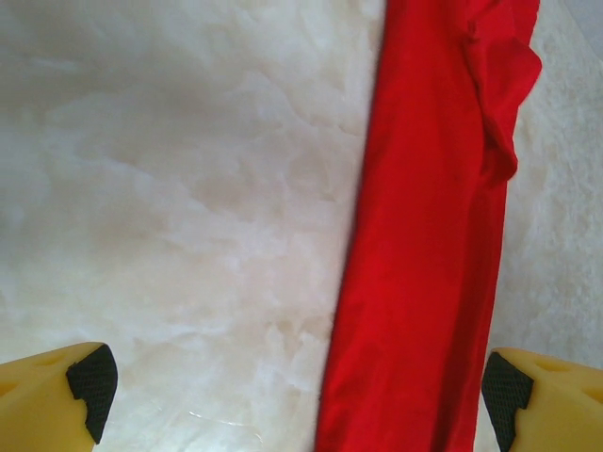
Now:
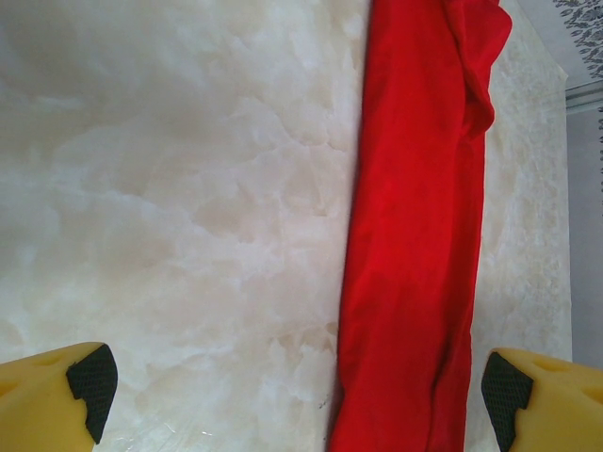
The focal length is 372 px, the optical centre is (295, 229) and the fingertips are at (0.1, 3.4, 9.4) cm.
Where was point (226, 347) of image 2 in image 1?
[220, 327]
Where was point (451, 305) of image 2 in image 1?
[467, 304]
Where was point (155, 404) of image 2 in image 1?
[142, 380]
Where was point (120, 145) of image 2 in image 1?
[116, 113]
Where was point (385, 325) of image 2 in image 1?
[392, 319]
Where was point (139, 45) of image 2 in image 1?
[141, 12]
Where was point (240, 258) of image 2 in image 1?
[239, 237]
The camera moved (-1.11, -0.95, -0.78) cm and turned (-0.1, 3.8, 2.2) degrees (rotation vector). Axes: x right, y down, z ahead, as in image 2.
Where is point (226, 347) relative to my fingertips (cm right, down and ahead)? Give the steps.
Same point in image 1: (220, 327)
Lens distortion: small
With the camera's turn undone = (220, 327) rotated by (0.1, -3.8, -2.2) degrees = (198, 331)
Shift in x = 198 - 226 = -28 px
Pixels from centre = 198 - 295 = -97 px
Depth = (focal length * move right - pixels from centre * move ahead) / shift = (372 * (-1.11) - (-97) * (-0.78)) / (-28) = (-412.92 - 75.66) / (-28) = -488.58 / (-28) = 17.4 cm
Right of the camera = (x - centre x) * depth / focal length = (226 - 295) * 17.4 / 372 = -3.2 cm
Down from the camera = (y - centre y) * depth / focal length = (347 - 229) * 17.4 / 372 = 5.5 cm
Offset = (right, down, depth) - fingertips = (-3.2, 5.5, 17.4) - (0.1, 3.4, 9.4) = (-3.3, 2.1, 8.0) cm
Is that point where the fingertips would close? no
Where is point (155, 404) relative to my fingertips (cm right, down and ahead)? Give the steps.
Same point in image 1: (142, 380)
Lens distortion: small
With the camera's turn undone = (142, 380) rotated by (0.1, -3.8, -2.2) degrees = (119, 390)
Shift in x = 119 - 155 = -36 px
Pixels from centre = 119 - 295 = -176 px
Depth = (focal length * move right - pixels from centre * move ahead) / shift = (372 * (-1.11) - (-176) * (-0.78)) / (-36) = (-412.92 - 137.28) / (-36) = -550.2 / (-36) = 15.3 cm
Right of the camera = (x - centre x) * depth / focal length = (155 - 295) * 15.3 / 372 = -5.8 cm
Down from the camera = (y - centre y) * depth / focal length = (404 - 229) * 15.3 / 372 = 7.2 cm
Offset = (right, down, depth) - fingertips = (-5.8, 7.2, 15.3) - (0.1, 3.4, 9.4) = (-5.9, 3.8, 5.9) cm
Is that point where the fingertips would close? no
